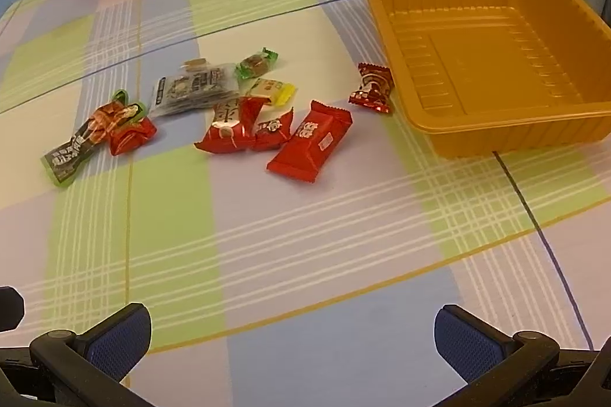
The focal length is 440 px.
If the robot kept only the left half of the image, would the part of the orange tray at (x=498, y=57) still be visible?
No
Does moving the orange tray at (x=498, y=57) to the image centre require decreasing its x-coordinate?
Yes
